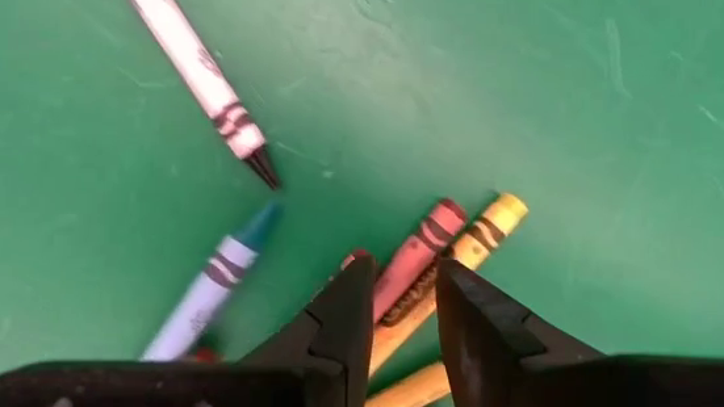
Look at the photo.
**Question:** Looking at this photo, what's the depth of the red-brown crayon seen at (414, 255)? Answer in millimeters.
**Answer:** 121

**Question:** how far away is the surface at (268, 122) from the surface at (471, 248)
Answer in millimeters.
**Answer:** 67

**Question:** In three-dimensional space, how far apart are the surface at (440, 234) and the surface at (195, 351)? Answer in millimeters.
**Answer:** 75

